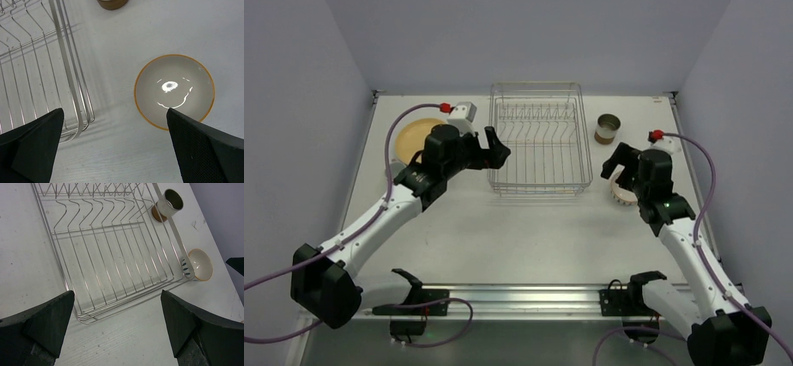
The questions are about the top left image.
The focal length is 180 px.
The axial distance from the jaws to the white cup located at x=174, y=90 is 11 cm.
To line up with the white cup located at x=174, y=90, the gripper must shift right.
